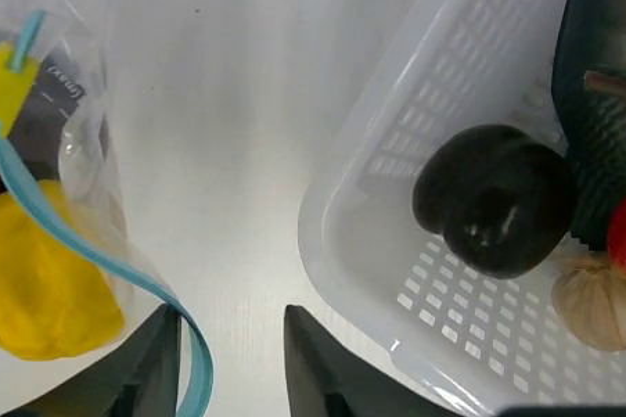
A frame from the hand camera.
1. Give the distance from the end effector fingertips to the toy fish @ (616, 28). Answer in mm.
187 mm
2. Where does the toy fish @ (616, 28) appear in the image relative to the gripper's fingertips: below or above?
Above
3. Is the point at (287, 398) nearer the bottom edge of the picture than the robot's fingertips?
Yes
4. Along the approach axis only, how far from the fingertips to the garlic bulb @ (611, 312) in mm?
38 mm
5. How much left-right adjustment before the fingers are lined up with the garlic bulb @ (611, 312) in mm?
Right by 154 mm
